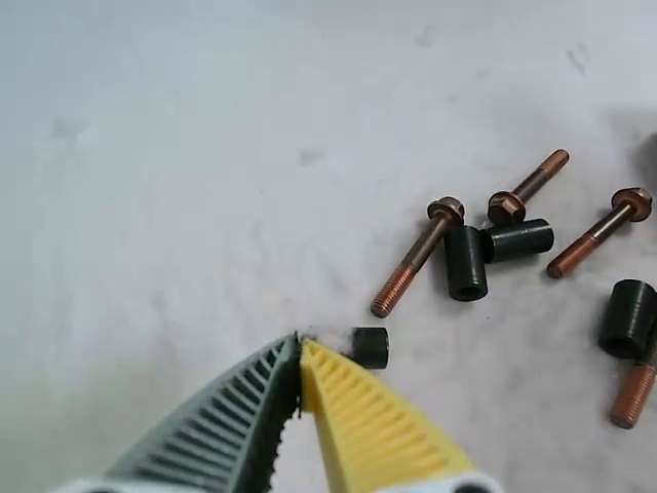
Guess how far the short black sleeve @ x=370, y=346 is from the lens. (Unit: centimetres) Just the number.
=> 19.3
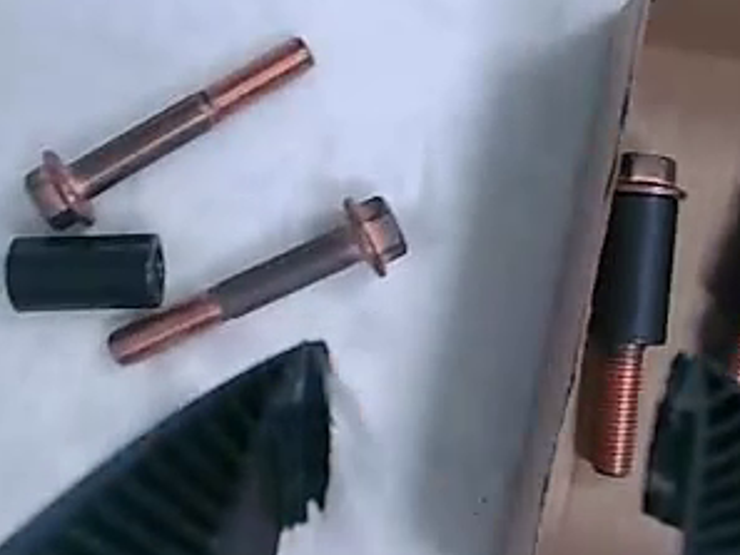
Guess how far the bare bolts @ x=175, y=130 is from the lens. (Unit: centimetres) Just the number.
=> 25.8
